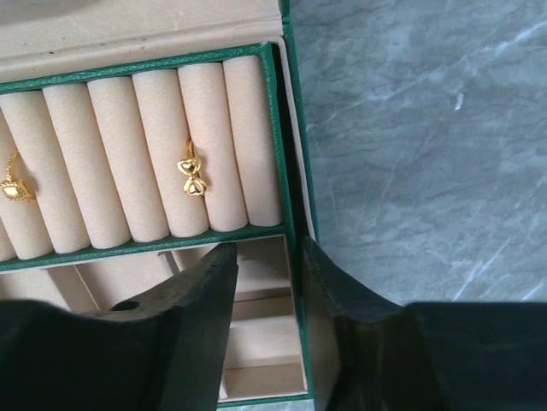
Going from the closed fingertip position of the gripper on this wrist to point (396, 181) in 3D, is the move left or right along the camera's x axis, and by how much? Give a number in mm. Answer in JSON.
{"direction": "right", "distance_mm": 76}

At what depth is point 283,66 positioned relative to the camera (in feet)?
0.40

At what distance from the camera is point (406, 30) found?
0.571ft

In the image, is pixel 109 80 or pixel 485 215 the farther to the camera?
pixel 485 215

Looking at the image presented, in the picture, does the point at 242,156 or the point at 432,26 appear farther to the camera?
the point at 432,26

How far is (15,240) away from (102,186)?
4.6 centimetres

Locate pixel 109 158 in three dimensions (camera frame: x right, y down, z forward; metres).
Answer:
(-0.068, -0.018, 0.133)

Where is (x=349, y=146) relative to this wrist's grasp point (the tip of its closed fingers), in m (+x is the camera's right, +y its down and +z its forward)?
(0.046, -0.052, 0.047)

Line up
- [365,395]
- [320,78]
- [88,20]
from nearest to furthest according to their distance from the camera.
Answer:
[365,395]
[88,20]
[320,78]

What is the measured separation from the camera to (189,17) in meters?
0.12

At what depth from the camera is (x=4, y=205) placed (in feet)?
0.45

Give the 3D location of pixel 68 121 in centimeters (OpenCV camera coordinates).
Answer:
(-8.1, -3.1, 12.7)

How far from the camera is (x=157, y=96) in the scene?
124mm

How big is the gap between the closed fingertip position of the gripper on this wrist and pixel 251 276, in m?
0.02

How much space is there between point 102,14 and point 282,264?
120 millimetres

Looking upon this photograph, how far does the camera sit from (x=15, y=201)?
5.33 inches

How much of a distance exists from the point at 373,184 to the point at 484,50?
3.60 inches

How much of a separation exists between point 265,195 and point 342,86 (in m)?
0.09

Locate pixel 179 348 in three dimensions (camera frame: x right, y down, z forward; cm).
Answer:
(-2.1, 3.0, 6.9)

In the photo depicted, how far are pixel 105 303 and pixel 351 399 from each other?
0.16 m

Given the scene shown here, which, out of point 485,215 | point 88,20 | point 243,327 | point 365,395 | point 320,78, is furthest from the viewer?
point 485,215

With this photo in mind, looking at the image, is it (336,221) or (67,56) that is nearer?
(67,56)

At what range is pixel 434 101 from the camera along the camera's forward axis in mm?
187

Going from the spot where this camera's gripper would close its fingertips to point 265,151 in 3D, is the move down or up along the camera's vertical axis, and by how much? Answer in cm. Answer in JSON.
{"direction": "up", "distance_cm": 3.9}

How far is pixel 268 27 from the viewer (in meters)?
0.12

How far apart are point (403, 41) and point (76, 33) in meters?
0.15

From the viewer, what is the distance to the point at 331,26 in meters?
0.17
